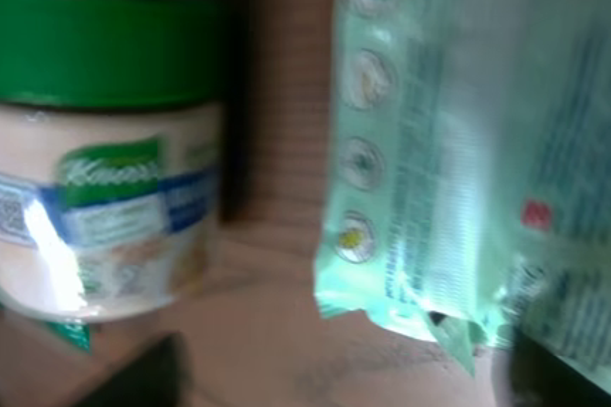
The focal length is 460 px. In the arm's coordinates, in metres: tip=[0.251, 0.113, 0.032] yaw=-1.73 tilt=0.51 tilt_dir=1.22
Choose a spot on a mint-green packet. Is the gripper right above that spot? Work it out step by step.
Mint-green packet: at (545, 67)
Spot straight below the gripper: (380, 313)
Offset right in the image ≈ 0.030 m
Offset up in the image ≈ 0.059 m
Image right, in the arm's axes = (cos(yaw), sin(yaw)) = (cos(-1.73), sin(-1.73)) = (-0.159, -0.987)
Image up, in the arm's axes = (-sin(yaw), cos(yaw)) = (0.987, -0.159)
Move = offset right * image right + offset up * image up = 0.030 * (-0.159, -0.987) + 0.059 * (0.987, -0.159) = (0.053, -0.039) m
New position = tip + move = (0.251, 0.113) + (0.053, -0.039) = (0.304, 0.074) m
Length of the move = sqrt(0.053^2 + (-0.039)^2) = 0.066 m
Lined up (within 0.02 m)? 0.066 >= 0.02, so no
